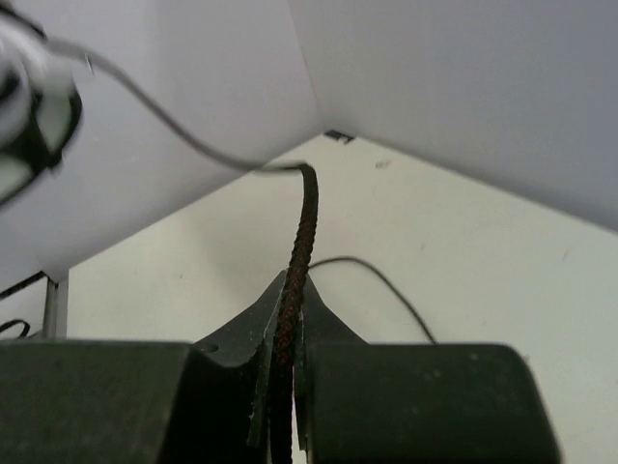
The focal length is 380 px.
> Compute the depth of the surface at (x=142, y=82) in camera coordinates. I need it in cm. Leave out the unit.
75.7
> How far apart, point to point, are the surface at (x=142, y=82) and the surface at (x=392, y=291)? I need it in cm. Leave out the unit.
64.4
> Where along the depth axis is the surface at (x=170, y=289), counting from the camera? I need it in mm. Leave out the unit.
641
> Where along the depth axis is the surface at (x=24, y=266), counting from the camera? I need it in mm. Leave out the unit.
789
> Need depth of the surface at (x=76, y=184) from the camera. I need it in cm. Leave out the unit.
77.4
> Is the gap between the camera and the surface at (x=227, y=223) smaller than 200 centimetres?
Yes.
